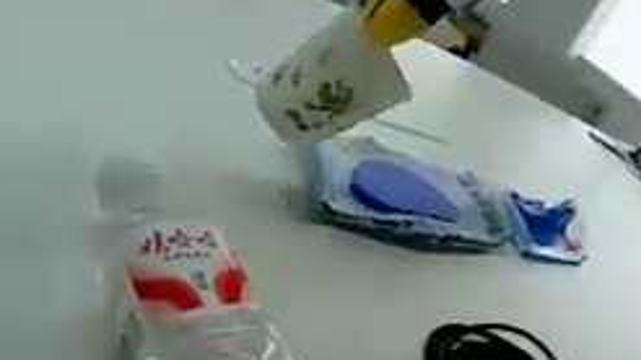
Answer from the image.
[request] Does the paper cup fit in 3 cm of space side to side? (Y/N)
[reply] N
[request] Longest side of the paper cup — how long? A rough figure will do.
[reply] close to 9 cm
